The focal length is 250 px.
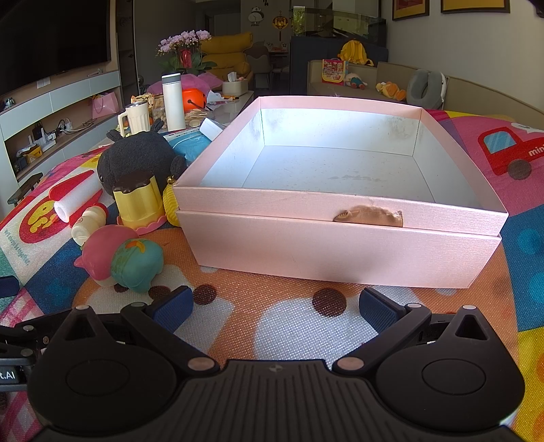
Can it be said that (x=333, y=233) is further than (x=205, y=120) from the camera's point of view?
No

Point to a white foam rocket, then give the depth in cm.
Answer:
(73, 195), 20.6 cm

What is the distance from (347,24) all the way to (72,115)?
293.6 cm

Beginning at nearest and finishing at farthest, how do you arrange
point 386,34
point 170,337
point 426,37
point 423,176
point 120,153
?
1. point 170,337
2. point 120,153
3. point 423,176
4. point 426,37
5. point 386,34

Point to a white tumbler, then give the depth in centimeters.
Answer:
[173, 101], 68.5 centimeters

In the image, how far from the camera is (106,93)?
77.58 inches

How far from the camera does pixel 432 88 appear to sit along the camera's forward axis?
98.2 cm

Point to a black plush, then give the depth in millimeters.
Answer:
[136,159], 207 millimeters

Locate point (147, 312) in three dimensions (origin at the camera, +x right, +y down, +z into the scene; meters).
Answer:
(-0.049, 0.032, 0.084)

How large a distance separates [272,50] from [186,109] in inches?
137.81

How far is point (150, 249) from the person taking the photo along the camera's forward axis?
149 millimetres

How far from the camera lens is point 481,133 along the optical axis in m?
0.209

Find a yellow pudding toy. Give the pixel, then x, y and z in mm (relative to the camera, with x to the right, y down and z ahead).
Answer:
(137, 200), at (-114, -24, 187)

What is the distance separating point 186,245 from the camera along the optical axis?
188 millimetres

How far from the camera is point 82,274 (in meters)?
0.158

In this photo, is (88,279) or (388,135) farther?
(388,135)

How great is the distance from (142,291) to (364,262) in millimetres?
140

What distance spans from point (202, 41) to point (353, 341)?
1.750 metres

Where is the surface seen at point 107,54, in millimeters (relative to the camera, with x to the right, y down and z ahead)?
(-1806, -1877, 1772)

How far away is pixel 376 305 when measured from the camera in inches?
3.98

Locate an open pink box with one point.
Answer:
(340, 238)

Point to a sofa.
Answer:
(374, 81)

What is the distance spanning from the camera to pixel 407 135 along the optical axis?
25.2 centimetres
